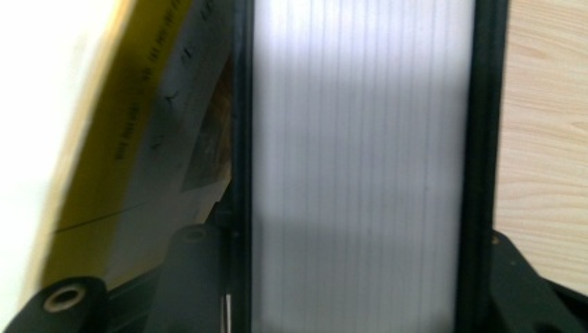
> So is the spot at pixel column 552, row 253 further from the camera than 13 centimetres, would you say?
Yes.
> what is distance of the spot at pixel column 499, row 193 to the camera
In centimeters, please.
About 27.5 centimetres.
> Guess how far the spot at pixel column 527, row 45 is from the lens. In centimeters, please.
About 27.3 centimetres.
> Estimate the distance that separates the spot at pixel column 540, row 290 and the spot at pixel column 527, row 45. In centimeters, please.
About 30.4 centimetres.
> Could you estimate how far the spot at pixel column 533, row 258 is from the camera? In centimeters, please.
About 27.6 centimetres.
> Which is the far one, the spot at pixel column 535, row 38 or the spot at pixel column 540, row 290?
The spot at pixel column 535, row 38.
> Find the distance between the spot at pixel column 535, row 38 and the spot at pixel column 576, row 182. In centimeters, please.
About 13.8 centimetres.
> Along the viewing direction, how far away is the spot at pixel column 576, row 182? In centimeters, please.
About 27.6 centimetres.
